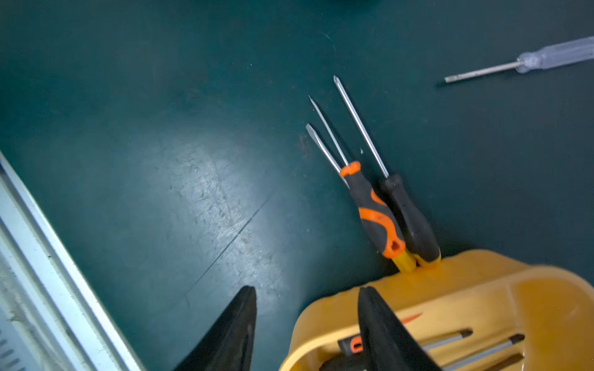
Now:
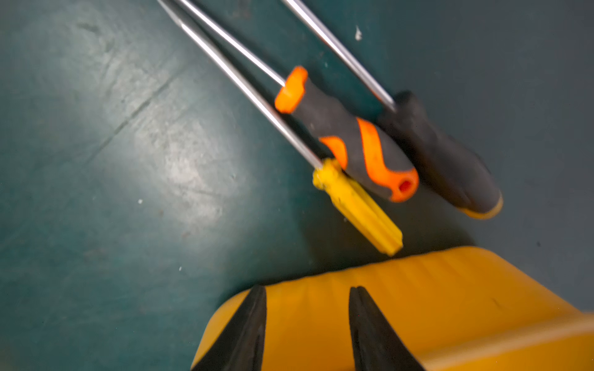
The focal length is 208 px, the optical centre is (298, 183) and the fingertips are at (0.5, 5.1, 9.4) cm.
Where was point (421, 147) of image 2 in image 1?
[401, 209]
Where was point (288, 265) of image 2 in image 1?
[341, 282]
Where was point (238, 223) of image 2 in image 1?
[310, 260]
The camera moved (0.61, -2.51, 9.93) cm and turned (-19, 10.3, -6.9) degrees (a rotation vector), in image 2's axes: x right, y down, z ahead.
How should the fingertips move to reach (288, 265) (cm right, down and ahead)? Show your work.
Match in image 1: (341, 282)
Lens distortion: small, but non-square pixels can throw off triangulation
Depth: about 15.1 cm
Right of the camera: about -0.7 cm
Down from the camera: about 5.5 cm
Offset = (right, down, depth) - fingertips = (-0.7, 5.5, 15.1) - (0.5, 5.1, 9.4) = (-1.2, 0.4, 5.7) cm
Between the fingers? no
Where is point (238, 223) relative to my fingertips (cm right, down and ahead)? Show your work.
Match in image 1: (310, 260)
Lens distortion: small, but non-square pixels can throw off triangulation
Depth: about 13.3 cm
Right of the camera: about -3.8 cm
Down from the camera: about 2.4 cm
Offset = (right, down, depth) - fingertips = (-3.8, 2.4, 13.3) - (0.5, 5.1, 9.4) = (-4.3, -2.7, 3.9) cm
Between the fingers? no
